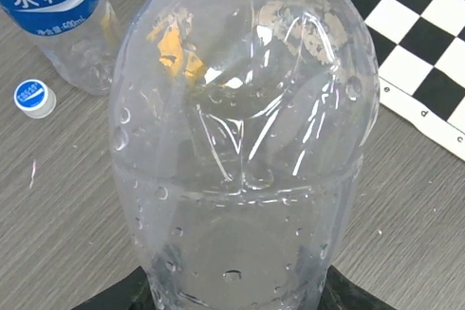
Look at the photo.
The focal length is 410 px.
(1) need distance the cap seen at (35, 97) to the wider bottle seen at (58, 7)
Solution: 5 inches
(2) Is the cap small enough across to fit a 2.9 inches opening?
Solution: yes
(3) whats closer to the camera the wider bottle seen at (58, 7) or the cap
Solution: the wider bottle
